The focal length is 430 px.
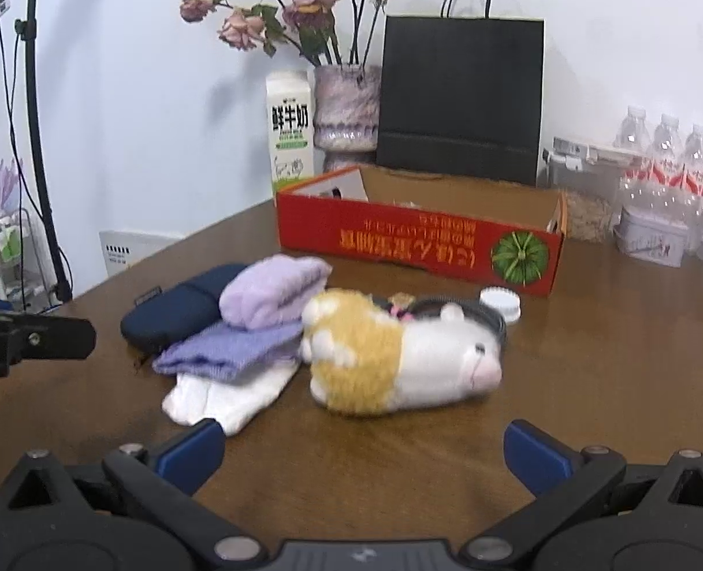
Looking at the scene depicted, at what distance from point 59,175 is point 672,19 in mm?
1713

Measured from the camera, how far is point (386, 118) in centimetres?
64.2

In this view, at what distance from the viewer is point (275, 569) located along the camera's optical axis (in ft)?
0.157

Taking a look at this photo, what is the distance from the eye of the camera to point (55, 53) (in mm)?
1019

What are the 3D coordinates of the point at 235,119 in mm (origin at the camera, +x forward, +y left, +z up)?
(872, 255, 368)

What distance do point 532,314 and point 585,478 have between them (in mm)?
326

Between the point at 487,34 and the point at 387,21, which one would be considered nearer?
the point at 487,34

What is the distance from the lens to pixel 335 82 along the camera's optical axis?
62.9 centimetres

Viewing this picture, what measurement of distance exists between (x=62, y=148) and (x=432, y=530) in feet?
5.025

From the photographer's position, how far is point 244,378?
0.894 ft

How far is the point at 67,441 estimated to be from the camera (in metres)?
0.222

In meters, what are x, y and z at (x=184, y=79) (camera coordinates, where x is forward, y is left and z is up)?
(0.881, 0.395, 0.493)

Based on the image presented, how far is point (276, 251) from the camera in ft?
1.709

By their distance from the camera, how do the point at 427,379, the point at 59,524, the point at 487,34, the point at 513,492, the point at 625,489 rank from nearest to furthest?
the point at 59,524
the point at 625,489
the point at 513,492
the point at 427,379
the point at 487,34

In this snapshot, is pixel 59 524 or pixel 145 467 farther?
pixel 145 467

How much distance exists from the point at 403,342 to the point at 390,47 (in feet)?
1.773

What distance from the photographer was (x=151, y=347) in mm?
301

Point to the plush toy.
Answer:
(399,353)
